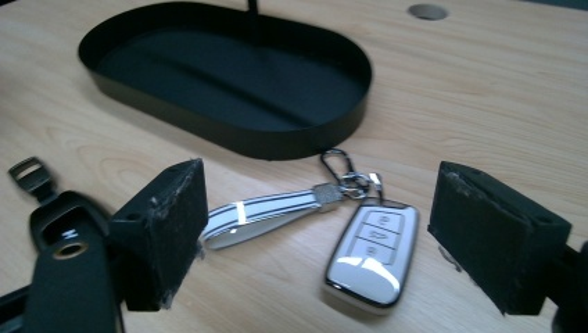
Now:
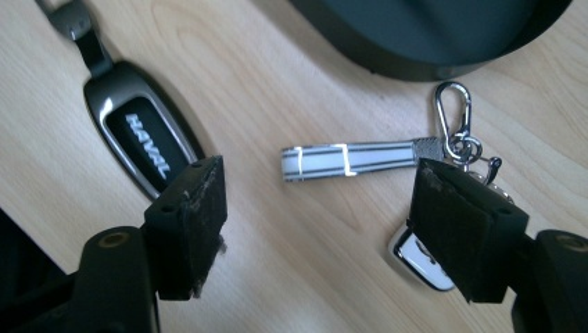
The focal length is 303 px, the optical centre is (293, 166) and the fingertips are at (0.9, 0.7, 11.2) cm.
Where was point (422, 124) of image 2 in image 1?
[319, 181]
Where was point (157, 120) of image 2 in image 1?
[92, 229]
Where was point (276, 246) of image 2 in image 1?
[208, 320]
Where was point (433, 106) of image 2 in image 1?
[323, 167]
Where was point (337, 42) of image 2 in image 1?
[236, 146]
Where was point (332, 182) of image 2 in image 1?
[254, 244]
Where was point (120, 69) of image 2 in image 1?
[65, 195]
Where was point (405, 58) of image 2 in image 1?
[277, 132]
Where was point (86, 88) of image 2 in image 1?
[33, 214]
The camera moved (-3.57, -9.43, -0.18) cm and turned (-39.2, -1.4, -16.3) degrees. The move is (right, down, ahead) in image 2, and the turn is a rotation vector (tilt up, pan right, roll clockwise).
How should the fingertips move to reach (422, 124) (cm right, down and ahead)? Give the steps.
In image 1: (319, 181)
Lens distortion: small
With the camera's turn undone = (319, 181) rotated by (39.2, 1.4, 16.3) degrees = (362, -43)
Shift in y = -43 - 124 = -167 px
Pixels from centre = -43 - 166 = -209 px
Depth = (focal length * move down - pixels from centre * move ahead) / shift = (303 * (-9.43) - (-209) * (-0.18)) / (-167) = (-2857.29 - 37.62) / (-167) = -2894.91 / (-167) = 17.3 cm
Right of the camera = (x - centre x) * depth / focal length = (422 - 293) * 17.3 / 303 = 7.4 cm
Down from the camera = (y - centre y) * depth / focal length = (124 - 166) * 17.3 / 303 = -2.4 cm
Offset = (right, down, depth) - fingertips = (7.4, -2.4, 17.3) - (0.9, 0.7, 11.2) = (6.5, -3.1, 6.1) cm
Between the fingers? no
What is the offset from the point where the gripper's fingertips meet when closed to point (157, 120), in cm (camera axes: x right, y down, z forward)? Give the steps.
In image 1: (92, 229)
Lens distortion: small
With the camera's turn undone = (92, 229) rotated by (39.2, 1.4, 16.3) degrees = (90, -61)
Shift in y = -61 - 120 = -181 px
Pixels from centre = -61 - 166 = -227 px
Depth = (focal length * move down - pixels from centre * move ahead) / shift = (303 * (-9.43) - (-227) * (-0.18)) / (-181) = (-2857.29 - 40.86) / (-181) = -2898.15 / (-181) = 16.0 cm
Right of the camera = (x - centre x) * depth / focal length = (157 - 293) * 16.0 / 303 = -7.2 cm
Down from the camera = (y - centre y) * depth / focal length = (120 - 166) * 16.0 / 303 = -2.4 cm
Offset = (right, down, depth) - fingertips = (-7.2, -2.4, 16.0) - (0.9, 0.7, 11.2) = (-8.1, -3.1, 4.8) cm
Between the fingers? no
